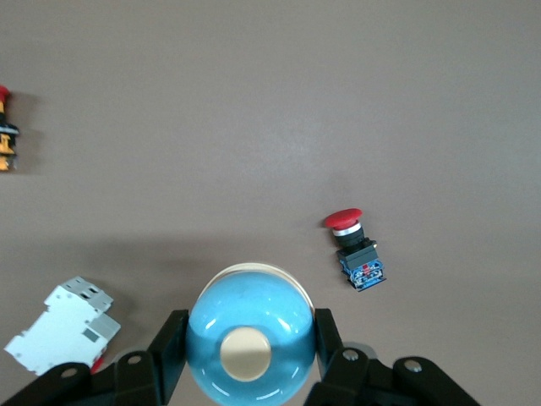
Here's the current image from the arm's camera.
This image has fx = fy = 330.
Taking 0.2 m as the threshold, is the surface at <432, 255> beyond it from the camera? Yes or no? Yes
Need depth of the surface at <115, 28> from the camera. Measure in metres. Reply in plain English. I'd say 0.317 m.
depth from camera for the surface at <379, 325>
Measure in metres. Reply in plain English. Close to 0.359 m.
